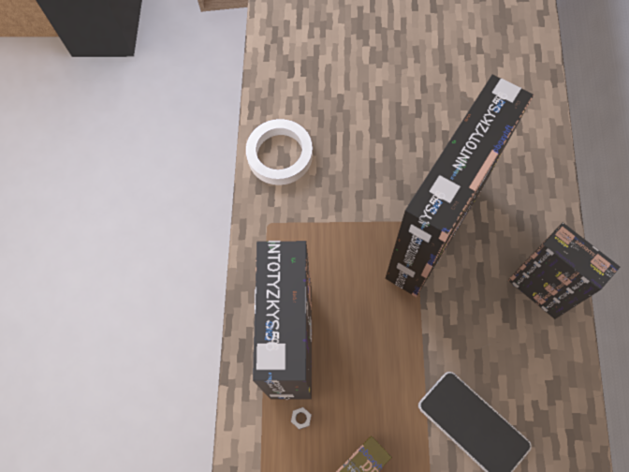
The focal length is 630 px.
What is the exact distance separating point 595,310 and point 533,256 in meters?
0.671

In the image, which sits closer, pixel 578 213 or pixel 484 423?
pixel 484 423

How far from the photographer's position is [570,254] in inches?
31.49

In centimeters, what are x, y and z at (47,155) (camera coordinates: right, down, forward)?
(-78.0, -23.4, 182.1)

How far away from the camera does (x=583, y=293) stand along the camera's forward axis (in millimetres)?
822

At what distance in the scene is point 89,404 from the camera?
62.26 inches

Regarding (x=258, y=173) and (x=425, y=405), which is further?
(x=258, y=173)

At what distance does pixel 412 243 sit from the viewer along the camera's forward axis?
78.1 centimetres

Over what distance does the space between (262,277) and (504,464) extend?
43.1 centimetres

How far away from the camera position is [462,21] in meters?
1.125

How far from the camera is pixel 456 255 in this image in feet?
3.218

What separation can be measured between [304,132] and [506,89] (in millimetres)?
368

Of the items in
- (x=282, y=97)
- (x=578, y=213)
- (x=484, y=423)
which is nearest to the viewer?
(x=484, y=423)

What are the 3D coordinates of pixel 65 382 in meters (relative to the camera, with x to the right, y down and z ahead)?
(-0.639, 0.375, 1.601)

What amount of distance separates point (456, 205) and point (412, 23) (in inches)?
21.27

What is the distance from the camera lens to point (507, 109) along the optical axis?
0.745 meters

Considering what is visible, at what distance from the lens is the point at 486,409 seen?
89.5 centimetres

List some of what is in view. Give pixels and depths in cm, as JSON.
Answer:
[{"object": "phone", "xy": [474, 425], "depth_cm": 88.9}, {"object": "box", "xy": [563, 272], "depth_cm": 81.9}]
